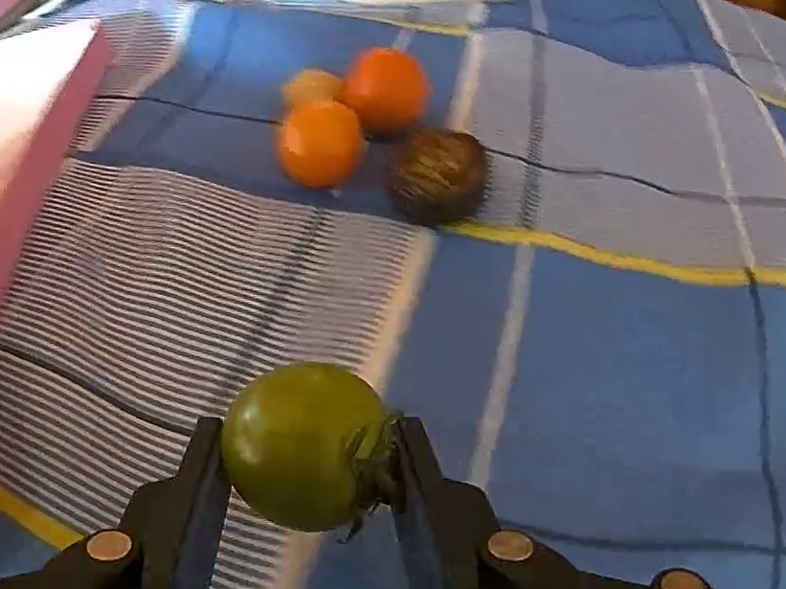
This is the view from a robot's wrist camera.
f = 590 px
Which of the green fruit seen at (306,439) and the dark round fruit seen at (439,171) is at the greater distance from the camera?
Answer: the dark round fruit
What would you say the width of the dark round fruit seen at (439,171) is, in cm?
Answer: 3.7cm
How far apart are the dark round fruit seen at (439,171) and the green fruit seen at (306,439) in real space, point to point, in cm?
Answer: 13.4cm
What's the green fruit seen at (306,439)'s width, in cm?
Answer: 3.1cm
